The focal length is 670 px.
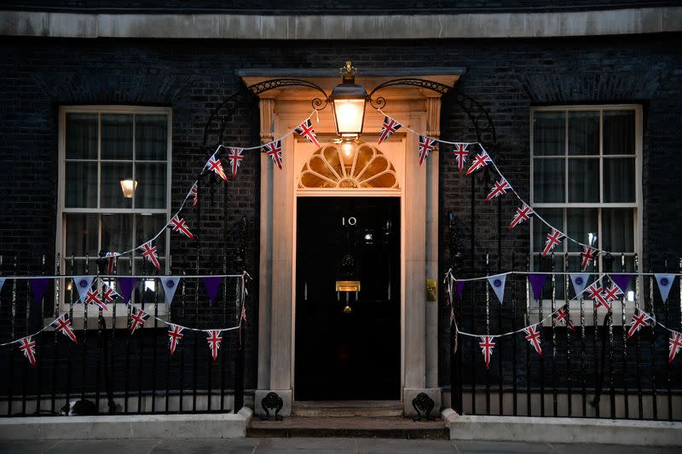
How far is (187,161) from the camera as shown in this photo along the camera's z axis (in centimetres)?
748

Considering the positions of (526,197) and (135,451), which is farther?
(526,197)

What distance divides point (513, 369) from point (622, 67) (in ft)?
11.6

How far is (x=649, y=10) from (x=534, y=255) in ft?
9.64

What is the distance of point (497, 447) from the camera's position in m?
6.21

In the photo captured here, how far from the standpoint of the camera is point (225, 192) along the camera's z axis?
283 inches

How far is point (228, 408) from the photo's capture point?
24.0 ft

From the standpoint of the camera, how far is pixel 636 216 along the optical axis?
7.58 m

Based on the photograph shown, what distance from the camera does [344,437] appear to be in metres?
6.69

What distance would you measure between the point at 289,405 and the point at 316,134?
9.86 ft

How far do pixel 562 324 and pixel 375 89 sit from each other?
10.6ft

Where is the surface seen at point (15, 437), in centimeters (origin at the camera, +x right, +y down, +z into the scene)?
(-311, 201, 642)

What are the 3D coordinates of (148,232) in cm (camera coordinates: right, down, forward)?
(-219, 7, 766)

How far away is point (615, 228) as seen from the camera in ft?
25.1

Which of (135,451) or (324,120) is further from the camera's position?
(324,120)

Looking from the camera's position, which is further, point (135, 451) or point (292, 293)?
point (292, 293)

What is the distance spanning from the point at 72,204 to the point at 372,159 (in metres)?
3.47

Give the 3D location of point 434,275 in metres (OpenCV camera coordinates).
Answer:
(1.02, 0.53, 7.34)

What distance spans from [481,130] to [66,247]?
4.86 m

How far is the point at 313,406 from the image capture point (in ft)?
24.3

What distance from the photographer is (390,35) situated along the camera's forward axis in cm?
744
